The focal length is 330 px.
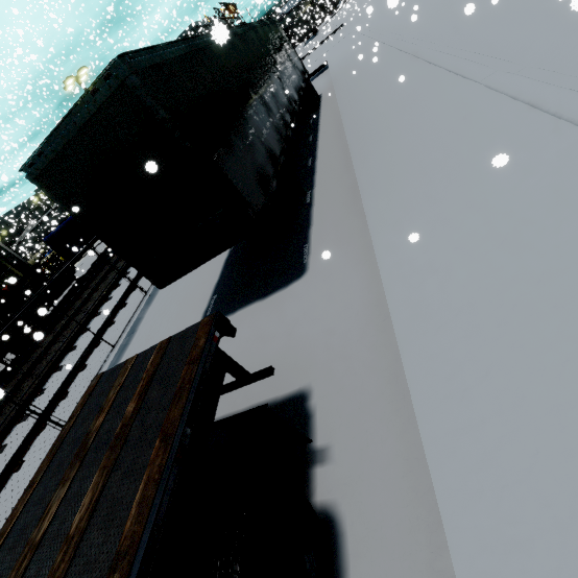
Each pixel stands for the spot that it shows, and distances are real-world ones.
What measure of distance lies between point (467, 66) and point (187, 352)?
7549 millimetres

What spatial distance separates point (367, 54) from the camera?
1417cm

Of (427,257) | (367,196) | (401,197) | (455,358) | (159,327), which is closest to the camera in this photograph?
(455,358)

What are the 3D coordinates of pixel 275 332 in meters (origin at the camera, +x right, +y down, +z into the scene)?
(-0.21, 0.67, 5.29)

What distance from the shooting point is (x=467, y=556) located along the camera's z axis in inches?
75.4

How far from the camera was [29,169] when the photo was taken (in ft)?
16.7

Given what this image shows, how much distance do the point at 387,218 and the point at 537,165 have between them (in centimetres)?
173

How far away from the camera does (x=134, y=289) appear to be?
1066 cm

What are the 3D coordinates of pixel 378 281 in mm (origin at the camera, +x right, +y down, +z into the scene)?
(1234, -114, 4624)

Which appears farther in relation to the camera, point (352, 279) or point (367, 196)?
point (367, 196)

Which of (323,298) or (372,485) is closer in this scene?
(372,485)

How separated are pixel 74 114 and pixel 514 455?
5979 millimetres

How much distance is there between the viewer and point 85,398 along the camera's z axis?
3.81 metres

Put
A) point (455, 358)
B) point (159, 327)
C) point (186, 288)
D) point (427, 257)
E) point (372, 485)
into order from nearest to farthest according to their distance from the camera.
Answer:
point (455, 358)
point (372, 485)
point (427, 257)
point (159, 327)
point (186, 288)

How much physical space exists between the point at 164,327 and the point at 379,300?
5949 millimetres

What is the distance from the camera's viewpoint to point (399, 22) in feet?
54.3

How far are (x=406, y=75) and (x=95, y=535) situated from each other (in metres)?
10.7

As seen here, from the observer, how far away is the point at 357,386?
145 inches

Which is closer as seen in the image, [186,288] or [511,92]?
[511,92]

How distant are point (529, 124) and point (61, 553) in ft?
20.2

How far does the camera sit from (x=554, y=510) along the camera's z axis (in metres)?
1.82

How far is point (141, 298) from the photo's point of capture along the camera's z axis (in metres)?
9.89

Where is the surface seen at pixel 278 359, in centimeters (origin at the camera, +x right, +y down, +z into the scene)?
(-16, 100, 481)
